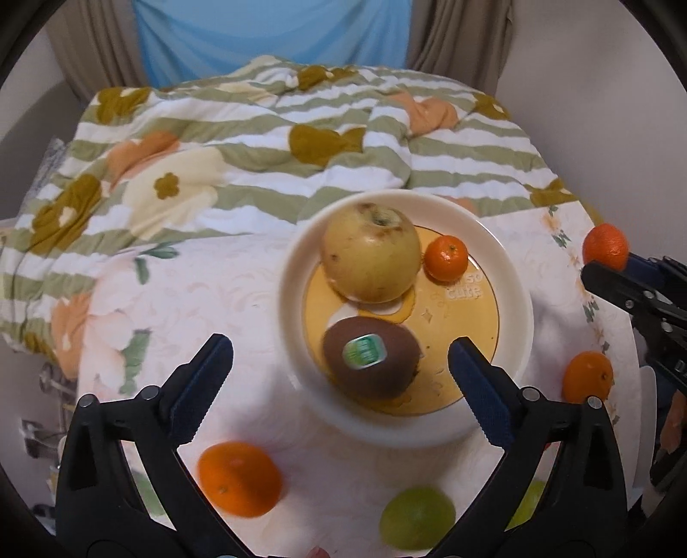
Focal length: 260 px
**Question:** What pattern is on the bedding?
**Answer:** Green and white stripes with large flowers.

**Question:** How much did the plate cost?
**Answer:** The photo can't show what the plate cost.

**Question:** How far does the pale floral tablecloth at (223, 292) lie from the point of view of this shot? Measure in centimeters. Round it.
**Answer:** 21

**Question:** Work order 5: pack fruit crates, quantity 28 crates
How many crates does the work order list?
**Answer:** The work order lists 28 crates.

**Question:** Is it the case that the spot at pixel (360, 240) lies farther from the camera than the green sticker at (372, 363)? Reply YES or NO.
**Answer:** YES

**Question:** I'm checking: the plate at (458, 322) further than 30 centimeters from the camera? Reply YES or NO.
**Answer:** NO

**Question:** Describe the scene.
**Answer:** A dark gripper reaches over a pale floral surface where several fruits lie around and on a round plate. Behind it is a bed with patterned bedding, and a blue cloth hangs between brown curtains at the back. Part of another dark gripper is visible on the right, by a small orange fruit.

